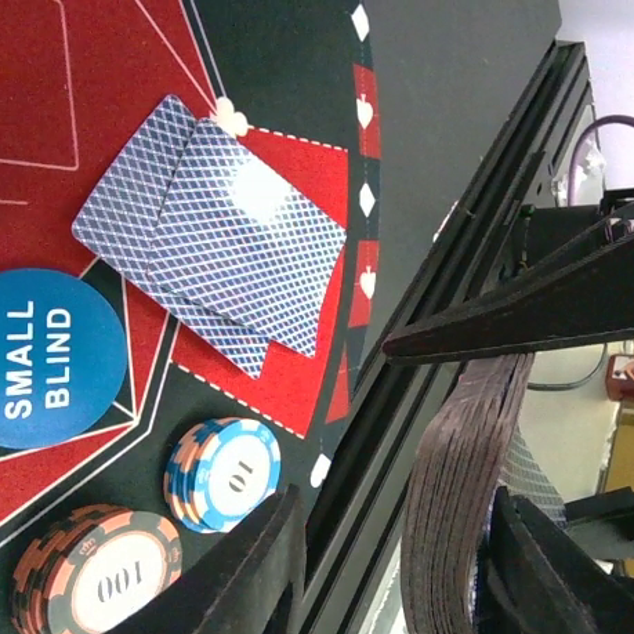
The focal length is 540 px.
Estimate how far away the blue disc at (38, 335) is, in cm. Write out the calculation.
True span ≈ 4.8 cm
Endpoints: (38, 270), (38, 448)
Span in pixels = 448 - 270 = 178 px
Distance = focal length · true span / span in pixels = 540 · 4.8 / 178 = 14.6 cm
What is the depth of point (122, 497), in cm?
17.0
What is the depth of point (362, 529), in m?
0.285
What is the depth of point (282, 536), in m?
0.077
